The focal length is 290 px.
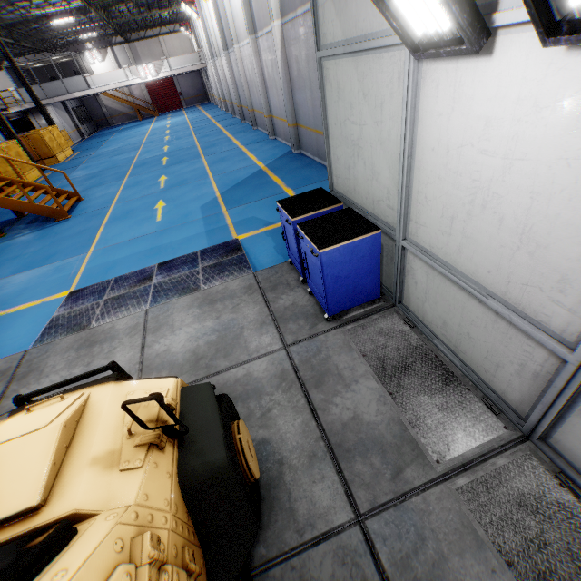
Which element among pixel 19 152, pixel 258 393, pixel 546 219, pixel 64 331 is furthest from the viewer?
pixel 19 152

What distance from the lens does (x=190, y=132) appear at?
22.2 m

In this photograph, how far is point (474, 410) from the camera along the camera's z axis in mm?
2850

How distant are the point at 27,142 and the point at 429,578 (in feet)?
101

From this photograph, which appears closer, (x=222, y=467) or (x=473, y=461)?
(x=222, y=467)

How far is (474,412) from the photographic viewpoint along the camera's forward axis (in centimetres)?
284

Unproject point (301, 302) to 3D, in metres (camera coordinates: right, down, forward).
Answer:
(0.18, 0.19, 4.54)

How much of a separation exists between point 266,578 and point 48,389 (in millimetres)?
2312

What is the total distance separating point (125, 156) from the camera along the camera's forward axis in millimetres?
19281

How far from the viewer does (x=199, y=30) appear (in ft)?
87.4

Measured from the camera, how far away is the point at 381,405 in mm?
3062

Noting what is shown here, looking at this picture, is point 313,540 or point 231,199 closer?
point 313,540

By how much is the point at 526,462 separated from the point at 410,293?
1.96 metres

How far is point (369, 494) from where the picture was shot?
8.16ft

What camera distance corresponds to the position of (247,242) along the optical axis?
6844mm

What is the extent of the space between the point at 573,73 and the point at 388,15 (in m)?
1.21

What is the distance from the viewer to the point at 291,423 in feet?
10.1

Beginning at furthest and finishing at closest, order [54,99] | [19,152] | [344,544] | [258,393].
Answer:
[54,99], [19,152], [258,393], [344,544]

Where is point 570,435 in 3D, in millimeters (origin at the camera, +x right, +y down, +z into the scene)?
(2156, 1115, 2236)

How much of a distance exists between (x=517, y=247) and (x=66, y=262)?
9606mm

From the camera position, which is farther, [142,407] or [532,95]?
[532,95]

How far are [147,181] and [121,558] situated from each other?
47.8 ft

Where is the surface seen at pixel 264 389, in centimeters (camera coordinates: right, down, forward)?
(-31, 118, 346)
